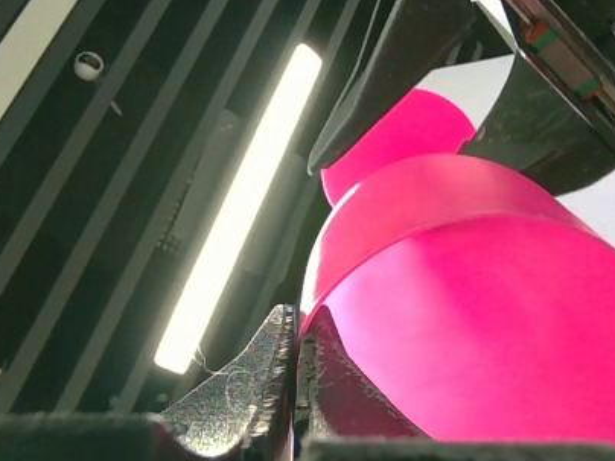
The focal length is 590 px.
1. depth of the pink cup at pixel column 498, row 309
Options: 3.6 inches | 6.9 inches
6.9 inches
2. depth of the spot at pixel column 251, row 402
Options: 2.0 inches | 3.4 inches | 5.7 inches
3.4 inches
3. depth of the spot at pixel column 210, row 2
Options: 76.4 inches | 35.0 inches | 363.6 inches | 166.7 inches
76.4 inches
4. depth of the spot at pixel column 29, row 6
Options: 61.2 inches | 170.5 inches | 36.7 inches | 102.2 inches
61.2 inches
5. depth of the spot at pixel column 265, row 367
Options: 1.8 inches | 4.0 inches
4.0 inches
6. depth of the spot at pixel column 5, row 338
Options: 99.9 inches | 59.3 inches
59.3 inches
